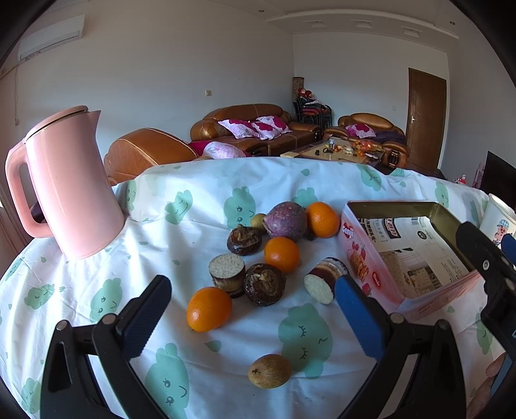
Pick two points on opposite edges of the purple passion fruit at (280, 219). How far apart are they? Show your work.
Actual size ≈ 5.0 cm
Opposite edges: (264, 216), (307, 224)
Size in pixels = √((307 - 264)² + (224 - 216)²) = 44 px
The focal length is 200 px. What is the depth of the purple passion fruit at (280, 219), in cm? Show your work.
Distance = focal length × actual size / size in pixels = 200 × 5.0 / 44 = 22.7 cm
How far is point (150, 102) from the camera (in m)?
1.783
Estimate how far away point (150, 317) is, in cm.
7.5
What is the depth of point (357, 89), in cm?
299.1
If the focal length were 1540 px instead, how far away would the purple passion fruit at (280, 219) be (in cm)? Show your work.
Distance = focal length × actual size / size in pixels = 1540 × 5.0 / 44 = 175.0 cm
